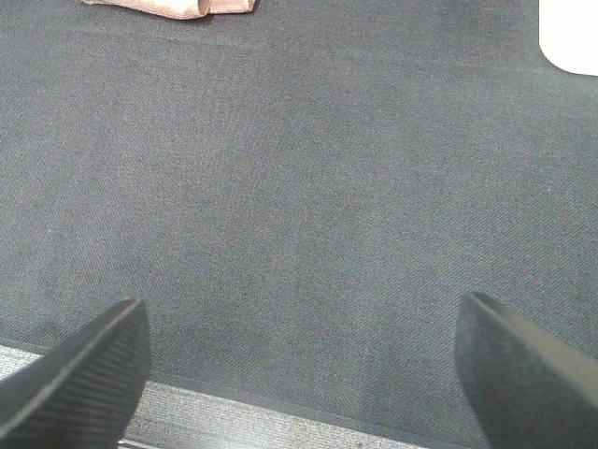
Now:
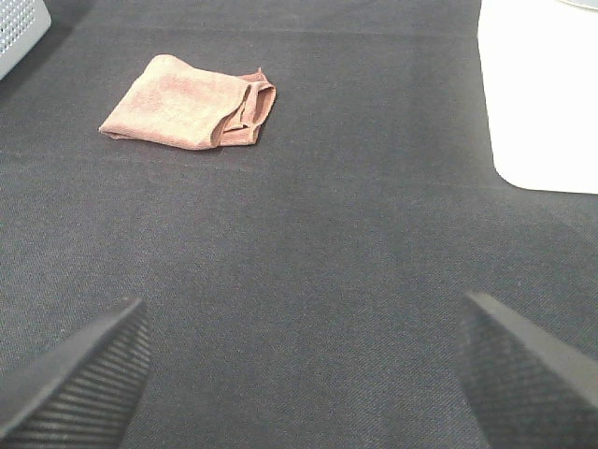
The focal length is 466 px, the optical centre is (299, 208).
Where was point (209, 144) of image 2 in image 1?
[197, 12]
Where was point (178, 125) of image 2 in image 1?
out of view
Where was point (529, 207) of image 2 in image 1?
[573, 96]
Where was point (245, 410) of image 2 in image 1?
[241, 318]
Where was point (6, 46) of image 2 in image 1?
out of view
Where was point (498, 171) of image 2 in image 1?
[543, 51]
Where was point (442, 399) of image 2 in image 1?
[448, 314]
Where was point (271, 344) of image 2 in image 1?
[269, 251]
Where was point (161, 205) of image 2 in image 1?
[145, 89]
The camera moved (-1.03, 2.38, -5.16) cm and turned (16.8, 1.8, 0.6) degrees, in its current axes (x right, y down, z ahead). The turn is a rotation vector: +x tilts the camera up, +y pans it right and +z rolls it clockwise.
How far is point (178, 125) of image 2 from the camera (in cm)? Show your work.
Same point in image 1: out of view, so can't triangulate
Depth ~ 54.9 cm
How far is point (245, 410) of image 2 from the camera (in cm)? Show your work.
Same point in image 1: (241, 318)
Lens distortion: small
Without the rotation = (241, 318) rotated by (-16.8, -1.8, -0.6) degrees = (220, 480)
Parallax in y = 480 - 410 = 70 px
Pixels from centre = 480 - 208 = 272 px
Depth = (focal length * move down - pixels from centre * move ahead) / parallax = (466 * 2.38 - 272 * (-5.16)) / 70 = (1109.08 - (-1403.52)) / 70 = 2512.6 / 70 = 35.9 cm
